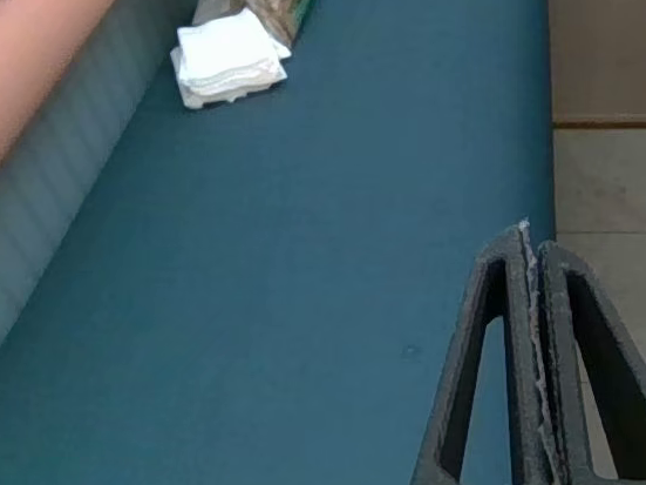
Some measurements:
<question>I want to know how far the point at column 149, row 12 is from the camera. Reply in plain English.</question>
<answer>The point at column 149, row 12 is at a depth of 1.151 meters.</answer>
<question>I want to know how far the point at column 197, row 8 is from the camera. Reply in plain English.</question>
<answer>The point at column 197, row 8 is at a depth of 1.230 meters.</answer>
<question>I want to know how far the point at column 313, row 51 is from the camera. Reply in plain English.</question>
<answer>The point at column 313, row 51 is at a depth of 1.118 meters.</answer>
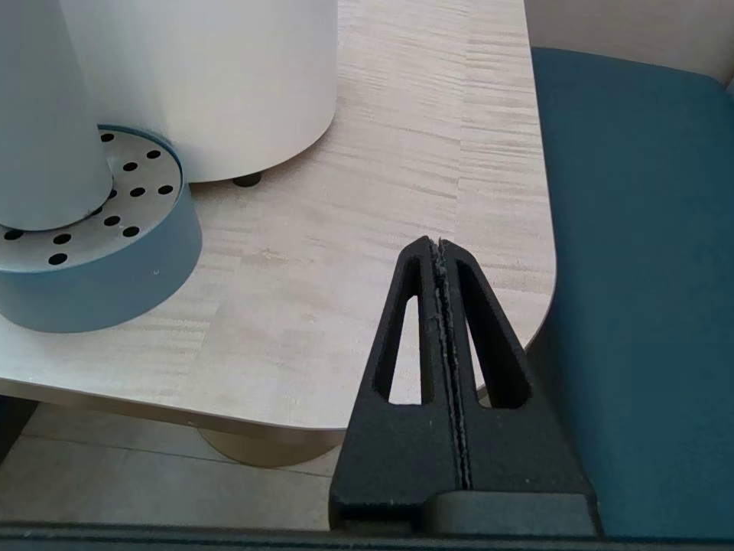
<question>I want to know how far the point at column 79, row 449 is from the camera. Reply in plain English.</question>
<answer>The point at column 79, row 449 is at a depth of 1.001 meters.</answer>
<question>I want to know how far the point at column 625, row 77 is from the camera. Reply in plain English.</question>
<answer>The point at column 625, row 77 is at a depth of 1.117 meters.</answer>
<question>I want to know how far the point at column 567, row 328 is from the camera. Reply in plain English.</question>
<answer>The point at column 567, row 328 is at a depth of 0.655 meters.</answer>
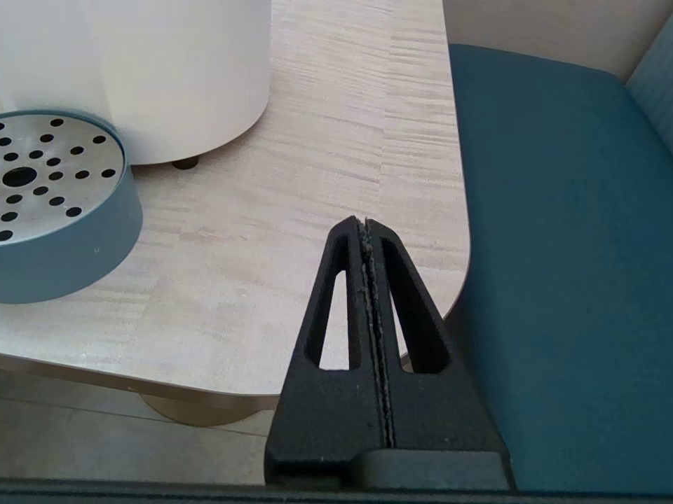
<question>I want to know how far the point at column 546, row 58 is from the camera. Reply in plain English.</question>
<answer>The point at column 546, row 58 is at a depth of 1.245 meters.</answer>
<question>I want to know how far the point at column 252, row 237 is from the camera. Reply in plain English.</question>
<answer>The point at column 252, row 237 is at a depth of 0.302 meters.</answer>
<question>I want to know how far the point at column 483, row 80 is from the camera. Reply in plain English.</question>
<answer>The point at column 483, row 80 is at a depth of 1.122 meters.</answer>
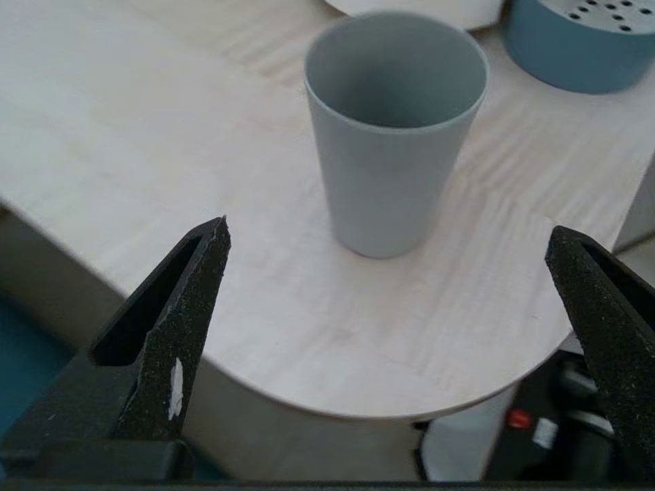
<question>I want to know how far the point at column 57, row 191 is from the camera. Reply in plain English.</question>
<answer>The point at column 57, row 191 is at a depth of 0.316 meters.</answer>
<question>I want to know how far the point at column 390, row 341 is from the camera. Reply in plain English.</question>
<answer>The point at column 390, row 341 is at a depth of 0.248 meters.</answer>
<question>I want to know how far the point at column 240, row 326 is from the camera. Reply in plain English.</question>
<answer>The point at column 240, row 326 is at a depth of 0.257 meters.</answer>
